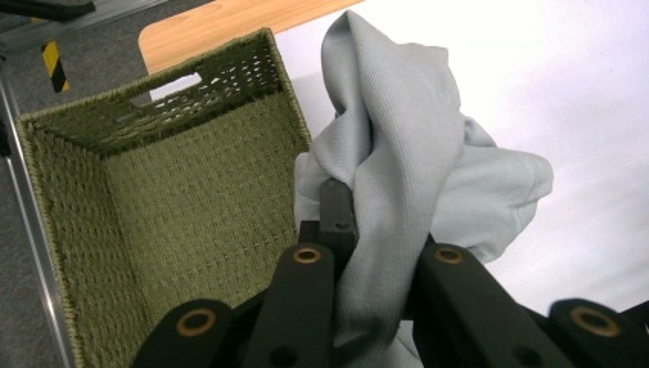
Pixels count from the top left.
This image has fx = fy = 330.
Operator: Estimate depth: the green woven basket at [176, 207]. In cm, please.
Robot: 41.0 cm
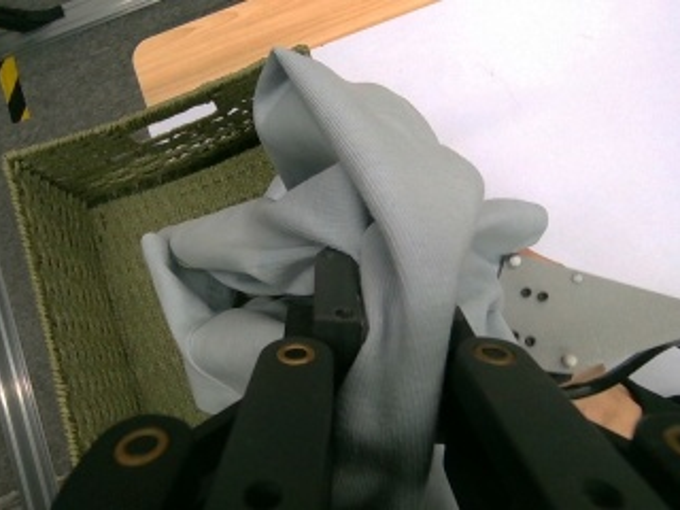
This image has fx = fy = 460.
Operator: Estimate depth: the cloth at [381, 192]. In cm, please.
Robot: 8.7 cm
